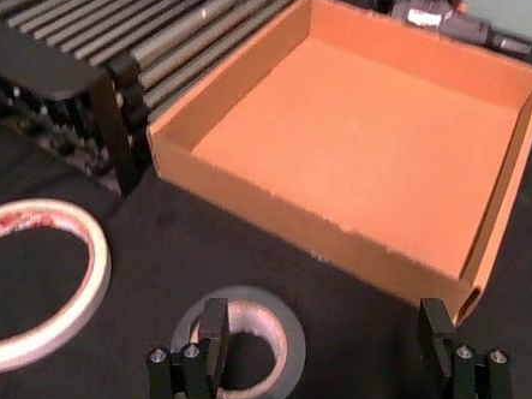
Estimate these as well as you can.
The real-world width of the brown box @ [368, 138] is close to 20.0 cm.
Looking through the camera, the brown box @ [368, 138] is about 33.4 cm away.
